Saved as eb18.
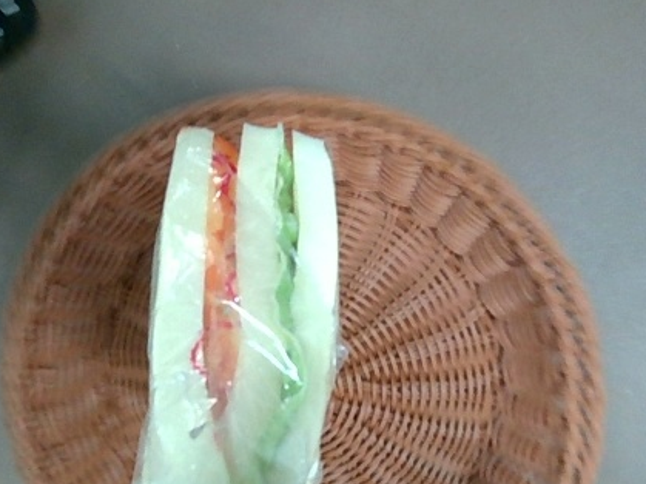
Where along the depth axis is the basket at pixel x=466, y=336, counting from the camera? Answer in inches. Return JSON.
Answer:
{"estimate_in": 12.1}
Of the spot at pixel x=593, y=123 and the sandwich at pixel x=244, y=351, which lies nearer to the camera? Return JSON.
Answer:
{"estimate": "sandwich at pixel x=244, y=351"}
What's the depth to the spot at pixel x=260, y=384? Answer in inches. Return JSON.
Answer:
{"estimate_in": 5.0}
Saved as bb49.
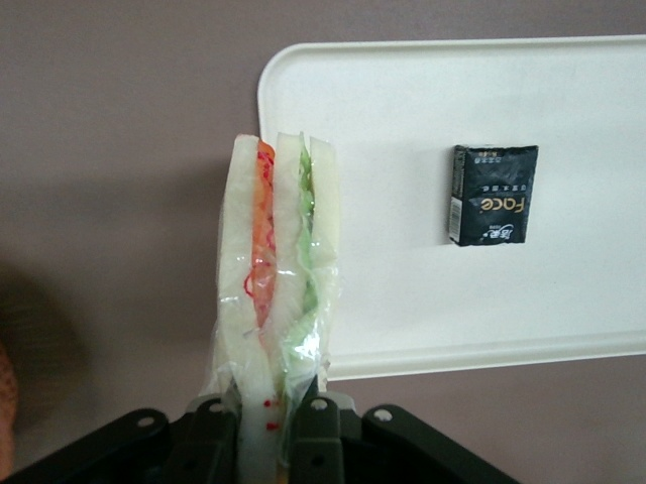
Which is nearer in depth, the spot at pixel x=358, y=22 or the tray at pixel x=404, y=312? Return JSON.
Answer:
{"estimate": "spot at pixel x=358, y=22"}
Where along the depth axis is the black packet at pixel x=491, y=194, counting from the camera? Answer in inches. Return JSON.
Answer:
{"estimate_in": 11.3}
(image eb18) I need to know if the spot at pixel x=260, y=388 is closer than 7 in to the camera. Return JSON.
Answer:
{"estimate": true}
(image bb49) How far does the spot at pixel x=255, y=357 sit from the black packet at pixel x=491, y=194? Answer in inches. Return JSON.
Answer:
{"estimate_in": 9.1}
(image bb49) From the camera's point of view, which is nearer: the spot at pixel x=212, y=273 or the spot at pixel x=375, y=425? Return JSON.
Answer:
{"estimate": "spot at pixel x=375, y=425"}
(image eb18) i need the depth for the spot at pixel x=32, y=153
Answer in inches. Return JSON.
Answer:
{"estimate_in": 13.5}
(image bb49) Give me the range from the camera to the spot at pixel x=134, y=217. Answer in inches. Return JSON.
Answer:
{"estimate_in": 11.8}
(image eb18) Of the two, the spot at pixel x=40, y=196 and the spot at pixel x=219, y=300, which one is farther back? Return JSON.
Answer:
{"estimate": "spot at pixel x=40, y=196"}
